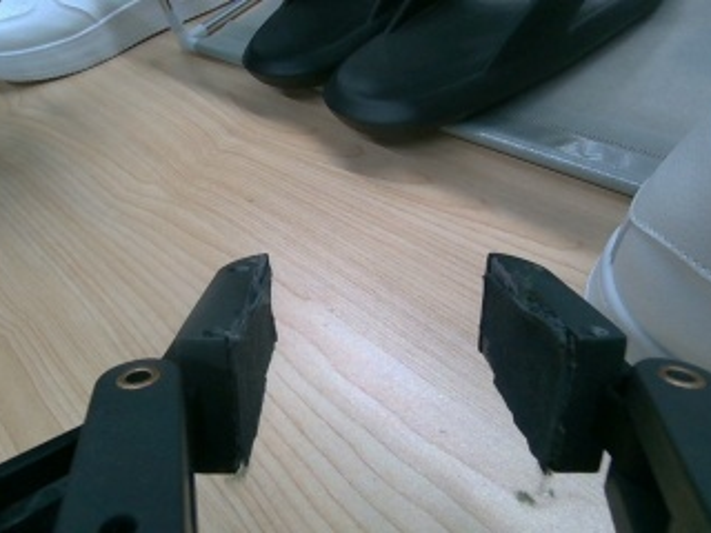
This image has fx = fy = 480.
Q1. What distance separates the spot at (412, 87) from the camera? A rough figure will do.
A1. Around 25 cm.

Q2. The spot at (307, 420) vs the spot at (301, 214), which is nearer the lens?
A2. I'd say the spot at (307, 420).

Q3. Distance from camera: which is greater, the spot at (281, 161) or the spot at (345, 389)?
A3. I'd go with the spot at (281, 161).

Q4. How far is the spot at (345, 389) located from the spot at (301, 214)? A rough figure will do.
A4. Approximately 11 cm.

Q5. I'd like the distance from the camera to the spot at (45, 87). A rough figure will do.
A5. The camera is 44 cm from the spot at (45, 87).

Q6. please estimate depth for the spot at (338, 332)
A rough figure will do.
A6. Maybe 22 cm.

